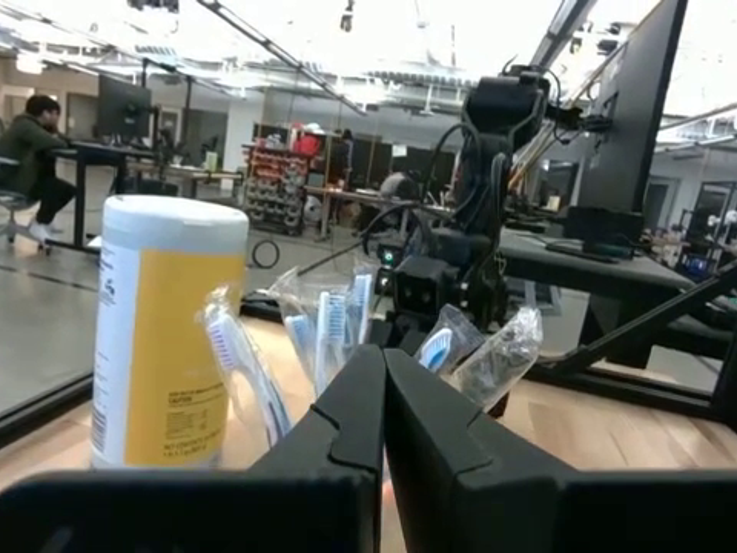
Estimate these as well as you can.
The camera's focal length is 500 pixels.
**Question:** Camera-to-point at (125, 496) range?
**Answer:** Along the camera's viewing axis, the point at (125, 496) is 34 millimeters out.

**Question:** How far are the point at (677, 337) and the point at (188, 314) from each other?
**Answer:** The point at (677, 337) and the point at (188, 314) sit about 693 millimeters from each other.

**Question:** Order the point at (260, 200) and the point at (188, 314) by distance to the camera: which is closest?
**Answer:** Measured from the camera, the closer of the point at (260, 200) and the point at (188, 314) is the point at (188, 314).

